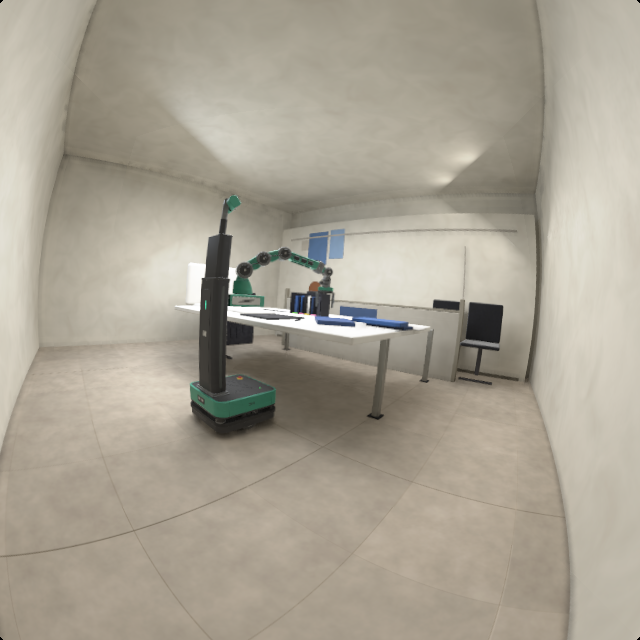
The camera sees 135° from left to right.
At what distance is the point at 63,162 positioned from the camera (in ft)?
7.582

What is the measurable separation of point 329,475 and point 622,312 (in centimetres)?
165.4

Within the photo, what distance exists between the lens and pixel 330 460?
143.3 cm

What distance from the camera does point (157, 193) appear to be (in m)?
3.785

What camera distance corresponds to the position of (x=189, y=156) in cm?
329.5

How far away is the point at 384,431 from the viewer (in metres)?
1.838

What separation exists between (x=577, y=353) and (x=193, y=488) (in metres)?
2.421

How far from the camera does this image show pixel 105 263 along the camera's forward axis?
3.294m

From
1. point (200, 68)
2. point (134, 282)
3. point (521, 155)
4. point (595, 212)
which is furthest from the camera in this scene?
point (134, 282)

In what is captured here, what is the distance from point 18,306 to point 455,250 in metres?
5.603

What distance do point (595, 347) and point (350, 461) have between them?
157.7 centimetres

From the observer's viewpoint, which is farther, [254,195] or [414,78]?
[254,195]

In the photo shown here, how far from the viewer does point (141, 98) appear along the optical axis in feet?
5.776

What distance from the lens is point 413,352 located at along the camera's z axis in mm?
3541

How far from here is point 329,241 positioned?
5321mm

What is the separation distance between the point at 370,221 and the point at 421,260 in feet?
4.104

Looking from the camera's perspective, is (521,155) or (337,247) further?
(337,247)

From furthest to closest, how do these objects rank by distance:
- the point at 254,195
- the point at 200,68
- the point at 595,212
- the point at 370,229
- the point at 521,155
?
the point at 254,195, the point at 370,229, the point at 521,155, the point at 200,68, the point at 595,212

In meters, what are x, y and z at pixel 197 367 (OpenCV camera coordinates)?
(-1.486, 0.576, 3.032)

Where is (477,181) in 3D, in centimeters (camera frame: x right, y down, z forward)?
(246.0, -216.3, 336.0)

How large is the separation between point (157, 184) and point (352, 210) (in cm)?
387.0

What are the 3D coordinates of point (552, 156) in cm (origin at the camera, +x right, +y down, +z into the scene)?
(228.7, -160.8, 161.5)

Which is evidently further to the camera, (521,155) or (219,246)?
(521,155)
